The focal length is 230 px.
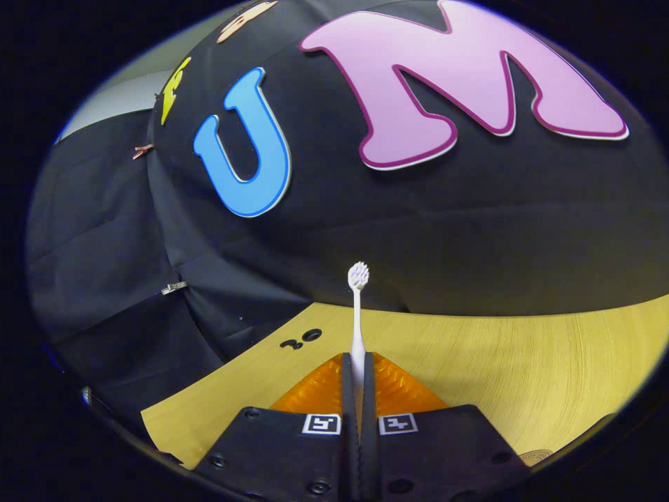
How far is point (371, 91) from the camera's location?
0.675 ft

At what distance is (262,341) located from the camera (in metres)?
0.536

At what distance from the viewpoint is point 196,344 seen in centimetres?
77.2

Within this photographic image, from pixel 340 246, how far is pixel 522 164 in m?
0.327

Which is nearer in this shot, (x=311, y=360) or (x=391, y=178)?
(x=391, y=178)

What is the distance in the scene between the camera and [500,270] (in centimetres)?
25.4

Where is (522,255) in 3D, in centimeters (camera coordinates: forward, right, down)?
(22.1, 24.9, 0.5)

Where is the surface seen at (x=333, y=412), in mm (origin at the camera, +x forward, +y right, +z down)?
(69, -2, 75)

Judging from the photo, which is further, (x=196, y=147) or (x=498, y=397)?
(x=196, y=147)

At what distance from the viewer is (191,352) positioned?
0.738 m

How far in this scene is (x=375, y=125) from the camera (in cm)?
23.3

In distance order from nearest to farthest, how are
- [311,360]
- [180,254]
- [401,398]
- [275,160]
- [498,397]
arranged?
1. [401,398]
2. [498,397]
3. [275,160]
4. [311,360]
5. [180,254]

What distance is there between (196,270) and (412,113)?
2.818 feet

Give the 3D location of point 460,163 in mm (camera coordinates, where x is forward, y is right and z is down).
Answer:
(210, 142, -116)

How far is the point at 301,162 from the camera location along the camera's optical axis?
0.331 metres

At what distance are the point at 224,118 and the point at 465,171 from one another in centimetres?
45.8

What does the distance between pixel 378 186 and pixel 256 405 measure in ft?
1.535

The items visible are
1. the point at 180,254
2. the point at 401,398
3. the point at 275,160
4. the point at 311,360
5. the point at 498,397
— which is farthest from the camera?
the point at 180,254

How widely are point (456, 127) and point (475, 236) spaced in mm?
159

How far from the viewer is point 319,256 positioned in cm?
46.0

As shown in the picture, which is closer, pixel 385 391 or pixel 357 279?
pixel 385 391

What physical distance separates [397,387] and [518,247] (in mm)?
261

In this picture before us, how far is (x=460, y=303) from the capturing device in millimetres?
337
